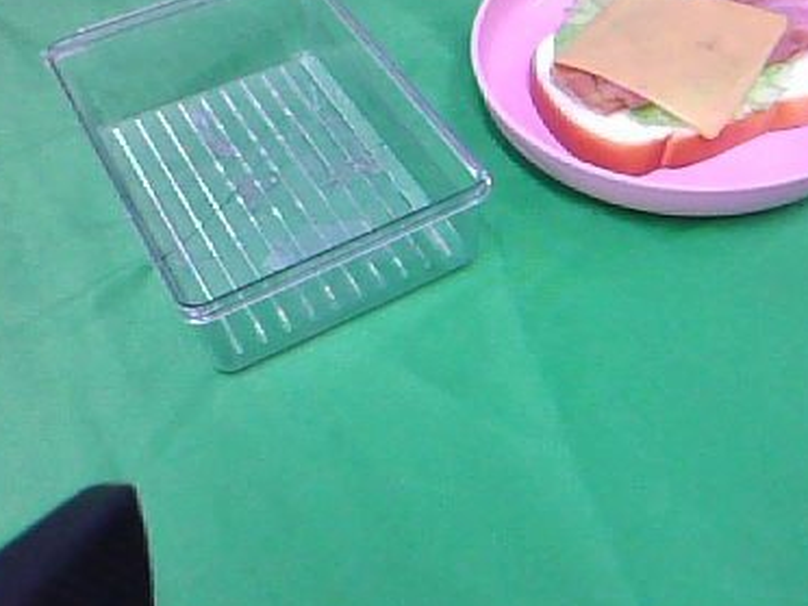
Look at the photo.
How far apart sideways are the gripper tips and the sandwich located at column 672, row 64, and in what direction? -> Right: 9.3cm
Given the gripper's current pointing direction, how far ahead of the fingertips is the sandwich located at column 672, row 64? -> Around 40.5cm
